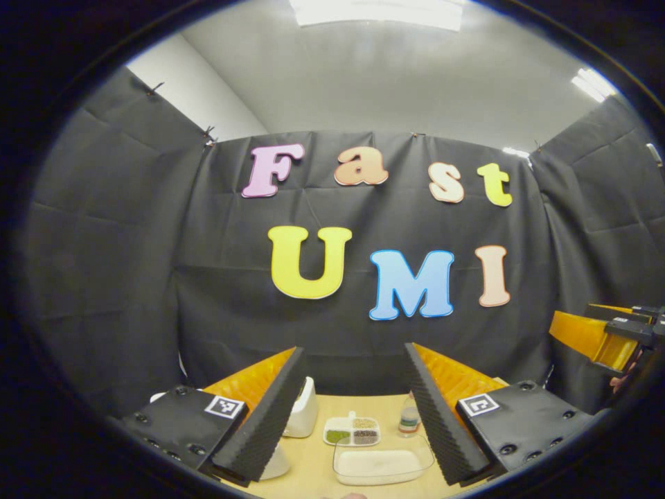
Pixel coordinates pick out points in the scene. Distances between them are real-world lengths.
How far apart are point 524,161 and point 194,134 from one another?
1.933 meters

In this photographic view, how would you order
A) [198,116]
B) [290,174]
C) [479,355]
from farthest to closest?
[198,116] > [290,174] > [479,355]

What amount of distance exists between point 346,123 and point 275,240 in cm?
217.5

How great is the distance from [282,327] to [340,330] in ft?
0.823

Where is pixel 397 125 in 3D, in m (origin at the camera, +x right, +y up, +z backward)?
(0.732, 1.698, -2.169)

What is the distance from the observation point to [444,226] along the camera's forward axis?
0.886m

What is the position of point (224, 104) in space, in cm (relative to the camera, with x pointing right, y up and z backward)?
(-114.6, 166.9, -158.0)

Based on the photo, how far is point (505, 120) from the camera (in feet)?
4.851

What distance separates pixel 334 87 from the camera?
5.675 ft

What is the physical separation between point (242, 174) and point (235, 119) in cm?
148.9

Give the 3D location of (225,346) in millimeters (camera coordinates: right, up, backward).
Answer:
(-515, -506, -860)

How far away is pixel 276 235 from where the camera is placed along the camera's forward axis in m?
0.954

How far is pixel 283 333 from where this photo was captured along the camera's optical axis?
87.7 cm

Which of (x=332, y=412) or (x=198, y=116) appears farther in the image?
(x=198, y=116)

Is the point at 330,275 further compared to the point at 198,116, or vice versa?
the point at 198,116

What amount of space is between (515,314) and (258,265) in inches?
47.01

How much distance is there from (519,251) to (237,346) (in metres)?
1.411

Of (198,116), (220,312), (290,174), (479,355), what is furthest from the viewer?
(198,116)

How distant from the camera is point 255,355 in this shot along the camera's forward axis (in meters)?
0.856

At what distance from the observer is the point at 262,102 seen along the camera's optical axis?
6.358 ft

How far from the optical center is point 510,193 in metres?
0.852

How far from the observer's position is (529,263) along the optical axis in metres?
0.710
